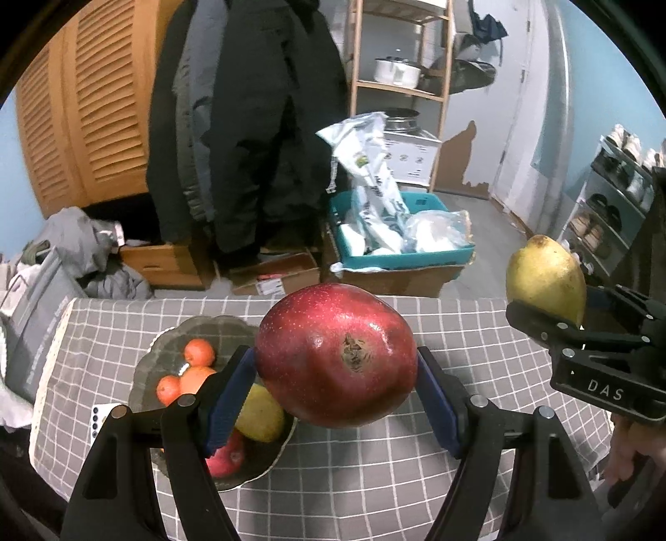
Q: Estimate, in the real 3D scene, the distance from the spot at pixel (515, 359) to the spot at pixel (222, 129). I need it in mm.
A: 708 mm
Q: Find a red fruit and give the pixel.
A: (224, 458)
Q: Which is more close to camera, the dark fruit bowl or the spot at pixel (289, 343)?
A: the spot at pixel (289, 343)
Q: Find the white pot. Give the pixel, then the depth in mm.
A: (396, 71), 553 mm
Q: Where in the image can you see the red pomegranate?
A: (336, 356)
